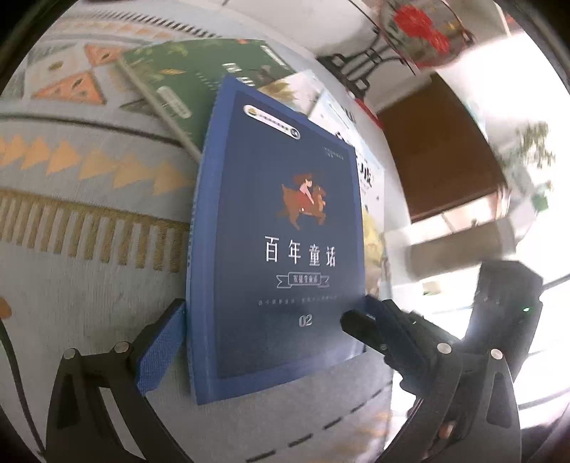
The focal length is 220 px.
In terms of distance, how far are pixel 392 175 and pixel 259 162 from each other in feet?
1.146

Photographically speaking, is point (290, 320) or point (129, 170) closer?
point (129, 170)

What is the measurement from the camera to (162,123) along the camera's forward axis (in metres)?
0.125

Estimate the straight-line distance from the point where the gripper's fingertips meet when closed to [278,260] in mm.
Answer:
21

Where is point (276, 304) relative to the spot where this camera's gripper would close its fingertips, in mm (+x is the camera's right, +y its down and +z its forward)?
(-4, 7, 1)

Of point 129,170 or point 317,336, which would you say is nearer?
point 129,170

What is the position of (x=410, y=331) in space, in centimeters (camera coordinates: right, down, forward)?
(5.3, 3.9, 7.3)

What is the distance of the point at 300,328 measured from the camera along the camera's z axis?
0.139 meters

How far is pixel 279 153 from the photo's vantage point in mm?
157

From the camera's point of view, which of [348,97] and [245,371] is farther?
[348,97]

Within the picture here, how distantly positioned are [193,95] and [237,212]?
104 mm

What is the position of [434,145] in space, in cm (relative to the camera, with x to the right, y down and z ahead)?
(35.3, -21.2, 38.5)

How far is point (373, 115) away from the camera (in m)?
0.445

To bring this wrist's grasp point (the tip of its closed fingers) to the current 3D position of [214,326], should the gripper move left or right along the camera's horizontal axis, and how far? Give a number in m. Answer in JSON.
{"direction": "left", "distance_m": 0.036}

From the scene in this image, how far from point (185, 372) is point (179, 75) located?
21.2cm

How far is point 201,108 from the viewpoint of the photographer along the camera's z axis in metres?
0.135

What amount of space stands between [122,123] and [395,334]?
0.201 meters

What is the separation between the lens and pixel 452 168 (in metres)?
0.348

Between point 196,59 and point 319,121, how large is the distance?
14.9 centimetres

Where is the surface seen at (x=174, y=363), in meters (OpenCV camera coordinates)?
(-0.059, 0.069, 0.095)

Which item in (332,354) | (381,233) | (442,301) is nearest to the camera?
(332,354)

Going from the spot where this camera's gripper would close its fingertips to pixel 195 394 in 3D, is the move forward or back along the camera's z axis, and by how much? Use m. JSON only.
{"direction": "back", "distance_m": 0.042}

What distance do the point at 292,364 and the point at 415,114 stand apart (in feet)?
2.022

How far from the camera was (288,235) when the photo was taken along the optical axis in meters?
0.147

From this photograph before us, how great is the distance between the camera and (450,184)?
0.352 metres

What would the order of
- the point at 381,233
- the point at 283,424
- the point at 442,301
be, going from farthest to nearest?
the point at 442,301
the point at 381,233
the point at 283,424

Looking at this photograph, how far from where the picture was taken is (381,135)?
1.426ft
